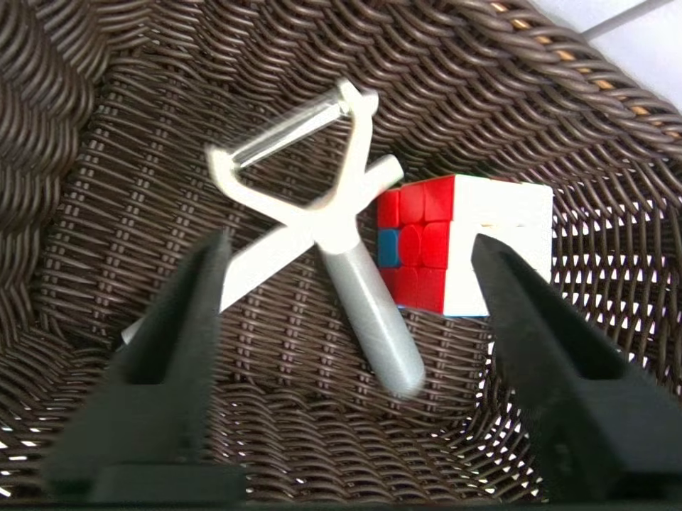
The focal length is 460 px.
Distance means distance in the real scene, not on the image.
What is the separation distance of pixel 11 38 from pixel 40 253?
83mm

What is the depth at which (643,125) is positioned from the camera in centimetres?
18.4

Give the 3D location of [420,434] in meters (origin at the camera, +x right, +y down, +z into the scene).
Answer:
(0.042, 0.094, 0.243)

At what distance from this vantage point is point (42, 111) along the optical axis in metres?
0.152

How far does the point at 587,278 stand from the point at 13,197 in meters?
0.258

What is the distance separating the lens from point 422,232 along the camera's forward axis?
0.195 m

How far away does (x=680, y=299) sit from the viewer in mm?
209

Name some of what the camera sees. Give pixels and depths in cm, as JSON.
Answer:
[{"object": "white marker", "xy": [268, 262], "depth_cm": 19.5}, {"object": "dark brown basket", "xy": [577, 78], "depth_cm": 16.8}, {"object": "puzzle cube", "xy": [498, 206], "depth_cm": 19.3}, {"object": "peeler", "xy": [371, 311], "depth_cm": 21.3}]

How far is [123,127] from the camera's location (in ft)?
0.622

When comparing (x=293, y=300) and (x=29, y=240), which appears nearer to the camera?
(x=29, y=240)

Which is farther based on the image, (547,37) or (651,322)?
(651,322)

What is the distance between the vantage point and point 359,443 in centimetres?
20.7

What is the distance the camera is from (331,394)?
228 mm

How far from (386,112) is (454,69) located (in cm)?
4.0

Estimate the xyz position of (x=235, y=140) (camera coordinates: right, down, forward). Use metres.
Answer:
(-0.049, -0.053, 0.210)

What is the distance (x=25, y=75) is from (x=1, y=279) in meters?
0.072

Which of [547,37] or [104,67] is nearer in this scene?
[547,37]

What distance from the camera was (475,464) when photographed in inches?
9.20
